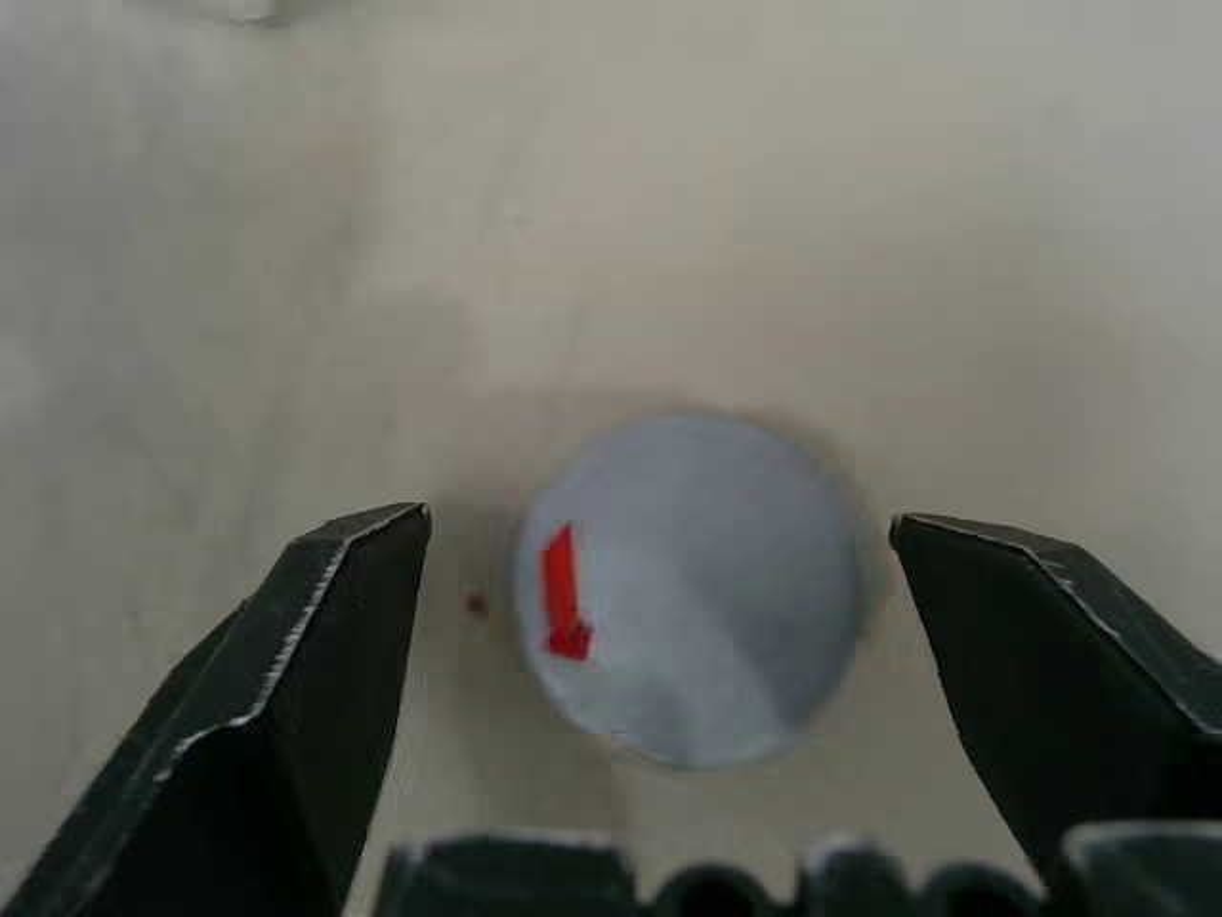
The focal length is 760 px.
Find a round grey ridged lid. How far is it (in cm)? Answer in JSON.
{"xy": [684, 564], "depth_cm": 9.9}
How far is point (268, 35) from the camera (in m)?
0.131
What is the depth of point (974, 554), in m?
0.082
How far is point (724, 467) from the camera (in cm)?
10.4
